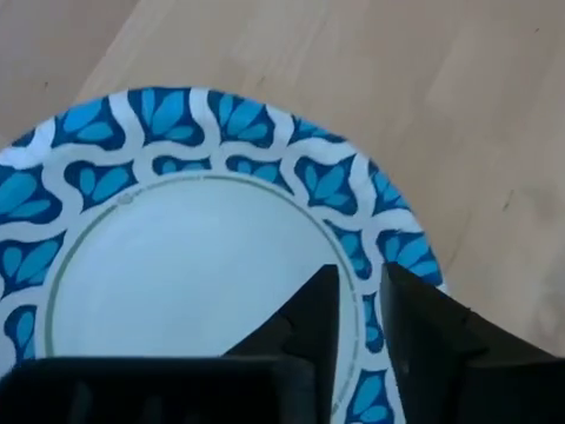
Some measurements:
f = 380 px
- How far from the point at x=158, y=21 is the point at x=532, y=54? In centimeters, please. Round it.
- Roughly 19 centimeters.
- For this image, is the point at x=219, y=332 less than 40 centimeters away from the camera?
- Yes.
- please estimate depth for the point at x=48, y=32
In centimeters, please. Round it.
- Roughly 18 centimeters.
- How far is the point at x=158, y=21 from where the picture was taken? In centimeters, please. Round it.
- Roughly 18 centimeters.
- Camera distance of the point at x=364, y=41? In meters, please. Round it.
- Roughly 0.19 meters.
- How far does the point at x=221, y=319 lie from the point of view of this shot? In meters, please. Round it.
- Roughly 0.17 meters.
